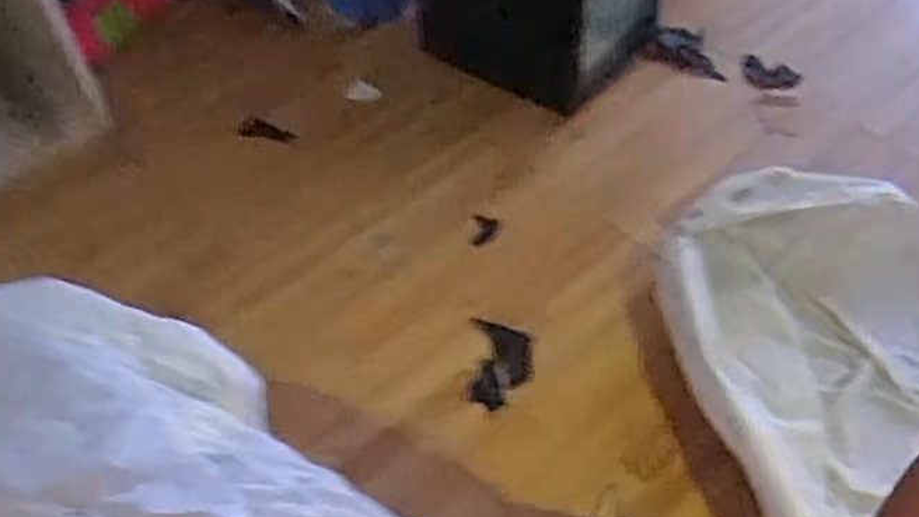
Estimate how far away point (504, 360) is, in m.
1.615
